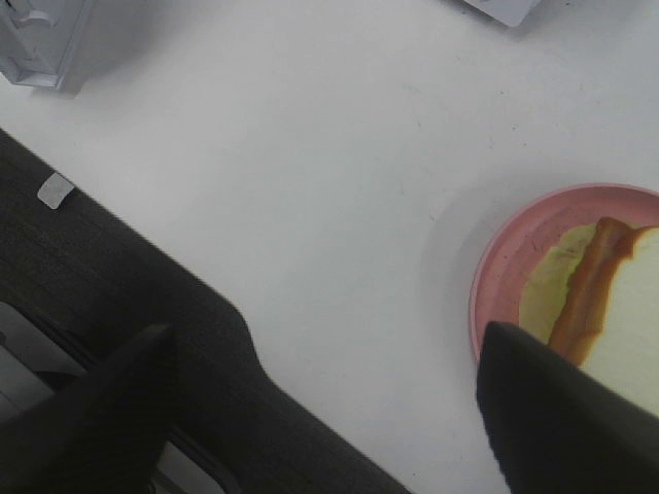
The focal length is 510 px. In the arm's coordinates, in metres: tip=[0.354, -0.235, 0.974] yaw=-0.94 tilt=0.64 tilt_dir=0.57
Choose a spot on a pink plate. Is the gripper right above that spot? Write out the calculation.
Pink plate: pixel (536, 226)
Where the gripper would land: (304, 366)
Gap right in the picture: about 0.163 m
Gap up in the picture: about 0.096 m
Picture right, in the arm's axes = (cos(yaw), sin(yaw)) = (cos(-0.94), sin(-0.94)) = (0.590, -0.808)
Picture up, in the arm's axes = (-sin(yaw), cos(yaw)) = (0.808, 0.590)
Move = gap right * picture right + gap up * picture up = 0.163 * (0.590, -0.808) + 0.096 * (0.808, 0.590) = (0.174, -0.075) m
Goal = tip + move = (0.354, -0.235) + (0.174, -0.075) = (0.528, -0.310) m
Length of the move = sqrt(0.174^2 + (-0.075)^2) = 0.189 m
Lined up (within 0.02 m)? 0.189 >= 0.02, so no
